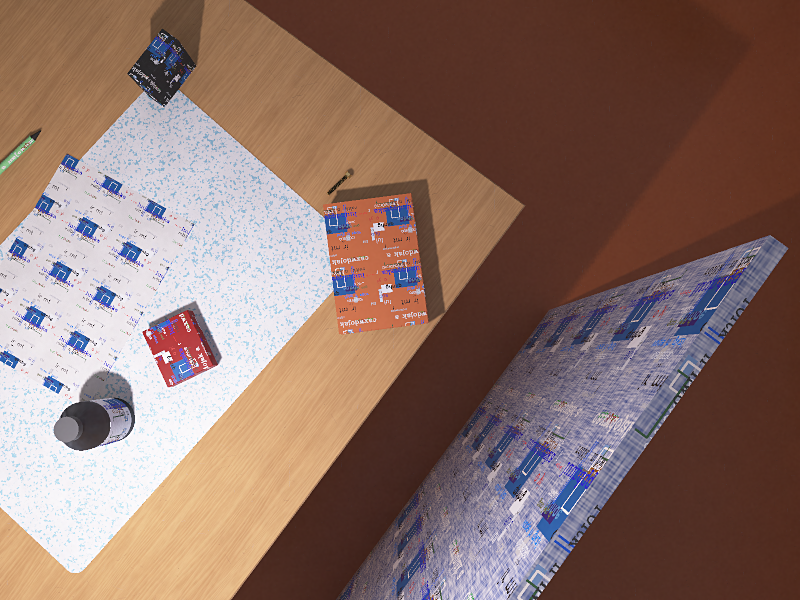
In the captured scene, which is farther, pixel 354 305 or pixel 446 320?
pixel 446 320

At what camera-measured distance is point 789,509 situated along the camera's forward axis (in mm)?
1673

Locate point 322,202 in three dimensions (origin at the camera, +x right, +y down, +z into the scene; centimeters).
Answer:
(-10.9, -13.8, 107.1)

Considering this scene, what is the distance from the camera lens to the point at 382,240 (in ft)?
3.39

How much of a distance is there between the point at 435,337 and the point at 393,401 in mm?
171

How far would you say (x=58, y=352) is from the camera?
3.458ft

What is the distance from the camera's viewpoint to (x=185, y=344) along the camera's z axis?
1.03 meters

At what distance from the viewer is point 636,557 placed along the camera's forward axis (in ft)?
5.47

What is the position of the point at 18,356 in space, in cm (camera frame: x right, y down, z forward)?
(-53.0, 7.9, 105.4)

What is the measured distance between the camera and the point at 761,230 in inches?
67.81

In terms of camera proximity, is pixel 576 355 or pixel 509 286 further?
pixel 509 286

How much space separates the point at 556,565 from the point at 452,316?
1066 mm

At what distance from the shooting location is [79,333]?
105.6 centimetres

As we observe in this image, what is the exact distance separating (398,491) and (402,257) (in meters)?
0.81

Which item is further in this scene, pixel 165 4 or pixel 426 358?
pixel 426 358

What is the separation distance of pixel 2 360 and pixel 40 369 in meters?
0.06

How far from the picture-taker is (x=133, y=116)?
42.54 inches
